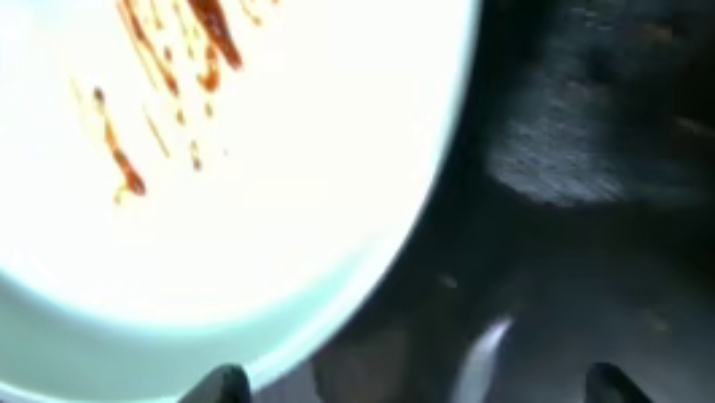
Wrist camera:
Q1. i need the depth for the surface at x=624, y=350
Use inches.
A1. Close to 5.1in.

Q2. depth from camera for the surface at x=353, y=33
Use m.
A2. The camera is 0.136m from the surface at x=353, y=33.

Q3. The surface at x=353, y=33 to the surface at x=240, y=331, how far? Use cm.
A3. 5.5cm or so.

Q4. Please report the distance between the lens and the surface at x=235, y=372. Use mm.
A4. Maybe 98mm.

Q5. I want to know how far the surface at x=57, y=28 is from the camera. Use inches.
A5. About 6.8in.

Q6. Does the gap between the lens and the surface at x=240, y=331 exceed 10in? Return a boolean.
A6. false

